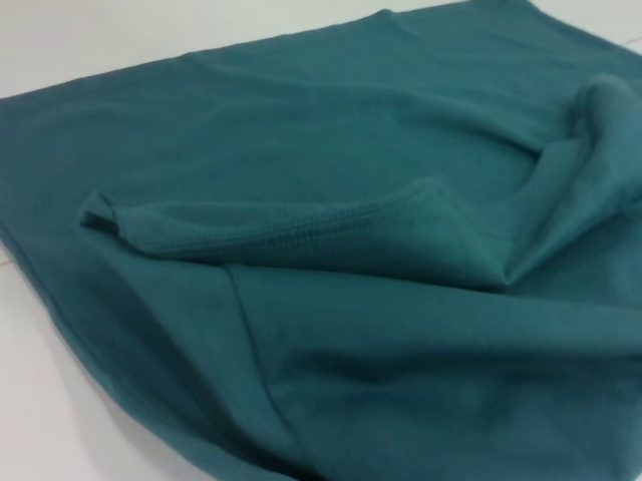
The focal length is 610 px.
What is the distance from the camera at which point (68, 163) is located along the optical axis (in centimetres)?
36.2

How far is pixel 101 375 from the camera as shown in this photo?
25.2 cm

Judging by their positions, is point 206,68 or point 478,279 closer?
point 478,279

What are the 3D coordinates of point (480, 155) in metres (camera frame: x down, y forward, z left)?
(-0.058, 0.399, -0.108)

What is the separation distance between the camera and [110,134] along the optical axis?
389mm

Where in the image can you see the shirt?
(381, 332)

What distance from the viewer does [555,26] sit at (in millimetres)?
580

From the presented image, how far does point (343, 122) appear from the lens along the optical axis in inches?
16.49

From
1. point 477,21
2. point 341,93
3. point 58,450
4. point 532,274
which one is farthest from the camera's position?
point 477,21

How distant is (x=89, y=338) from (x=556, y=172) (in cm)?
28.8

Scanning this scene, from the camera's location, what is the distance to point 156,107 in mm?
417

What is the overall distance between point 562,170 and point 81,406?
0.306 meters

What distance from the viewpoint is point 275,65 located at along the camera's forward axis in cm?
46.6

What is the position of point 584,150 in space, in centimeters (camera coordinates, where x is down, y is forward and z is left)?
(-6.2, 40.0, -17.5)

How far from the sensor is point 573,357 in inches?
10.73

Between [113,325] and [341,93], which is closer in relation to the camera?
[113,325]

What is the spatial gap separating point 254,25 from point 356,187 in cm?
25.4

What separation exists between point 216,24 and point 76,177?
25.0 centimetres
